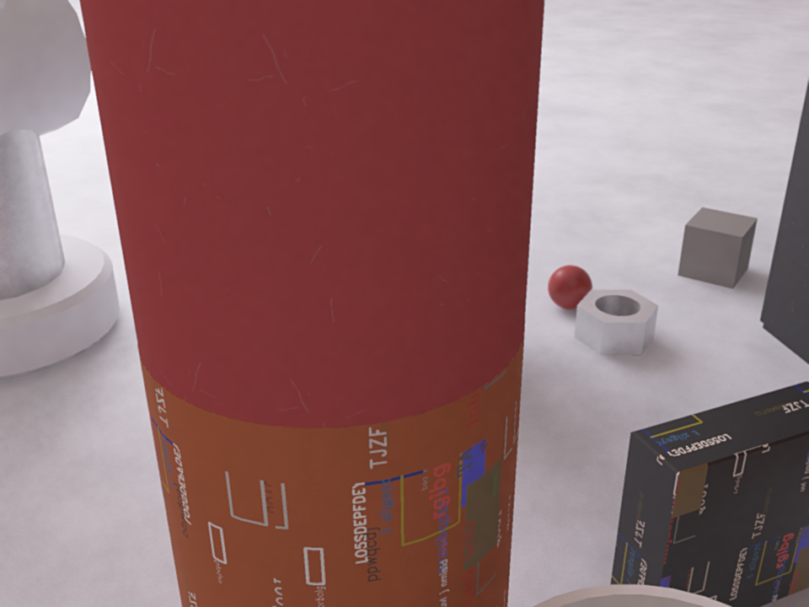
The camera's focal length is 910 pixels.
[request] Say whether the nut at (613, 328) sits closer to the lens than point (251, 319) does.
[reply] Nope
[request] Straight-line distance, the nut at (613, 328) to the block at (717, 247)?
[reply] 11.7cm
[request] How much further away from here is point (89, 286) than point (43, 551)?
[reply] 13.2cm
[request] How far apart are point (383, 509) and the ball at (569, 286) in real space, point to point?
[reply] 35.6cm
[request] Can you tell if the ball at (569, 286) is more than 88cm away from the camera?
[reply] Nope
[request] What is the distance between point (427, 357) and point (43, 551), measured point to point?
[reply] 25.8cm
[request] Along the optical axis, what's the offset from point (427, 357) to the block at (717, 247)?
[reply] 38.3cm
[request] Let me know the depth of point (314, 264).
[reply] 15.5cm
